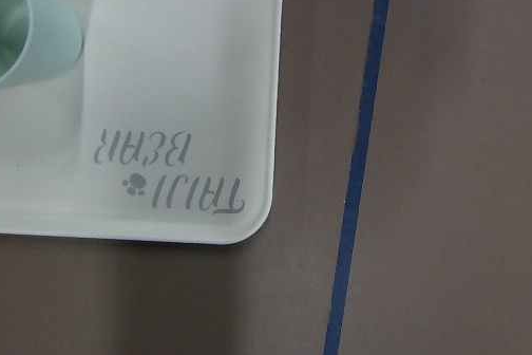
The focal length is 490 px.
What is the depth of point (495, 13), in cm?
34.4
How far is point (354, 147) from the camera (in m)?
0.34
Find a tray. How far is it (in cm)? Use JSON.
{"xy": [185, 17], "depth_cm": 33.8}
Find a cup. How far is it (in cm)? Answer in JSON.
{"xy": [15, 33], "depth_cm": 33.4}
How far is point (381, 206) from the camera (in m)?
0.35
